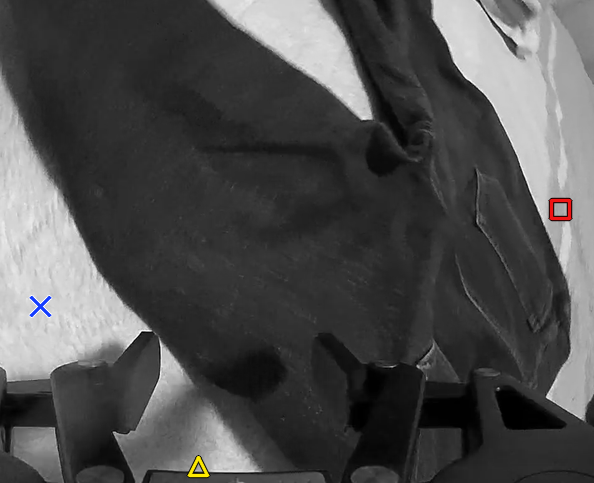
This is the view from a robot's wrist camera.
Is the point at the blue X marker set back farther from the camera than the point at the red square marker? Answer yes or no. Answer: No.
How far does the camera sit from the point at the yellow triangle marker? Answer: 17 cm.
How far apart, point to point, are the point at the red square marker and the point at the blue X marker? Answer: 66 cm.
